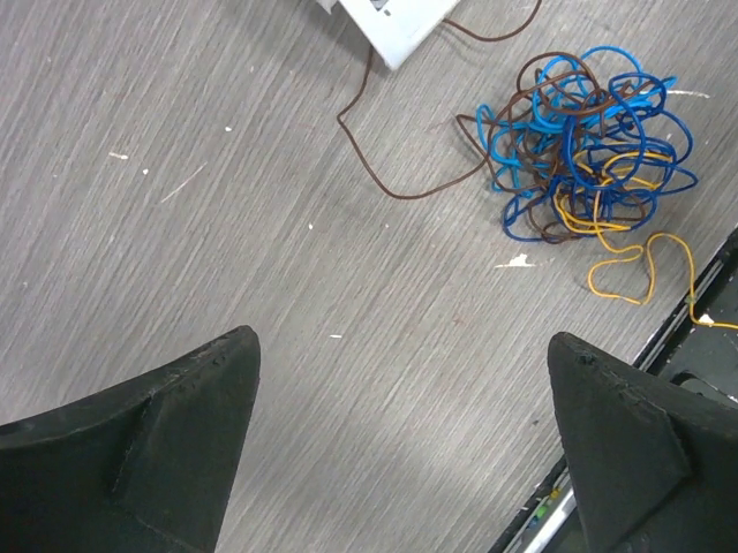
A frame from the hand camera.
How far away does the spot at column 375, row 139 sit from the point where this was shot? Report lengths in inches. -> Roughly 11.5 in
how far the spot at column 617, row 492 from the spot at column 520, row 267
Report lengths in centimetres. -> Roughly 21.2 cm
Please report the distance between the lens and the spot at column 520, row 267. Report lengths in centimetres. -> Roughly 29.7 cm
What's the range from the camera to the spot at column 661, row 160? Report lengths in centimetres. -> Roughly 27.5 cm
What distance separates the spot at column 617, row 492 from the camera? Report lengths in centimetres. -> Roughly 9.5 cm
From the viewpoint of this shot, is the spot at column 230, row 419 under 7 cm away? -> Nope
